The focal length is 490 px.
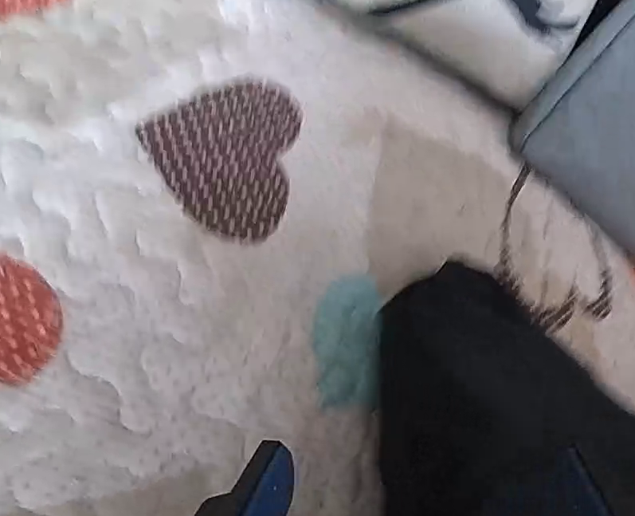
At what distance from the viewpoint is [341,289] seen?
0.20 m

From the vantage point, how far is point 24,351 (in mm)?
139

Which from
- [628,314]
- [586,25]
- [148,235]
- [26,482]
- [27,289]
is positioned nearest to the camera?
[26,482]

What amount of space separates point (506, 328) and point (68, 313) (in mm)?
173

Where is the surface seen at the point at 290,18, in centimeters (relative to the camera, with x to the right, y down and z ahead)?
(-2.1, -13.3, 25.1)

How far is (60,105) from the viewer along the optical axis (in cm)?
17.8

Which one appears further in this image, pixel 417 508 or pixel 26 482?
pixel 417 508

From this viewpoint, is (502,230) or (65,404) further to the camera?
(502,230)

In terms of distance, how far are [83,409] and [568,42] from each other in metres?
0.32

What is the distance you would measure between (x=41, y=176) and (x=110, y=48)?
2.79 inches

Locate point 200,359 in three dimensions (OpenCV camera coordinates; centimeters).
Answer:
(-4.2, 3.4, 16.6)

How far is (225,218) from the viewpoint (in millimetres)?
193

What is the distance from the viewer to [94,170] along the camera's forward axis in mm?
176

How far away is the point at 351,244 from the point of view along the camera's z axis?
214 mm

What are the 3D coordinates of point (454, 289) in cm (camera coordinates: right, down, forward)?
(5.9, 1.4, 20.6)

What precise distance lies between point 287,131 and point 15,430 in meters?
0.17

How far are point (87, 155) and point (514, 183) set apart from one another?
23.8cm

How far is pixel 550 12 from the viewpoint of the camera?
0.805 ft

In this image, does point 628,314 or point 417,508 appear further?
point 628,314

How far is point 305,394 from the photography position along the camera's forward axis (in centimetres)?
17.6

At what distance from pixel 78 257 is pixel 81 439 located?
0.06 metres

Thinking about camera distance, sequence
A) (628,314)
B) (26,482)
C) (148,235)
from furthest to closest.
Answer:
1. (628,314)
2. (148,235)
3. (26,482)

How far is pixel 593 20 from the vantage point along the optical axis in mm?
254
